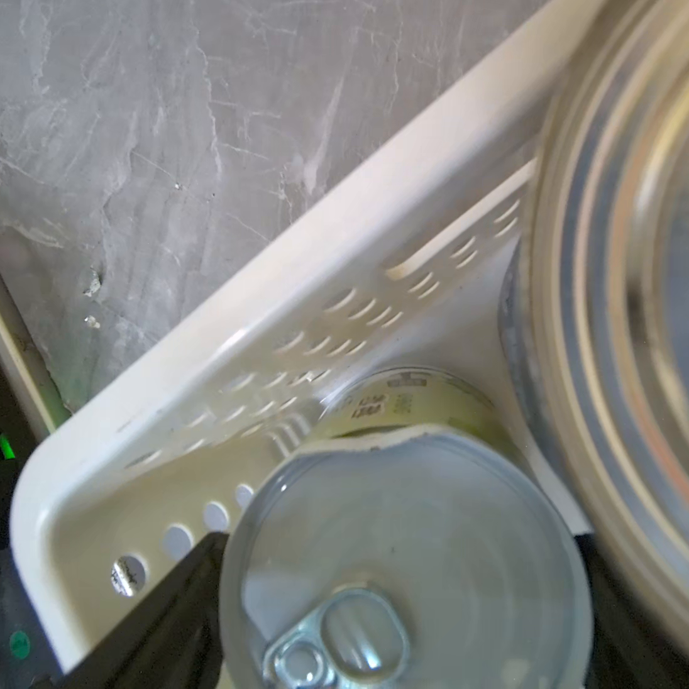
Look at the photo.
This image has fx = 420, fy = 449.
What 3D move, in the hand's own frame, puts the fingertips on the white perforated basket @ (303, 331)? Give it in meters. Round it. Left 0.02 m / up 0.04 m / forward 0.02 m
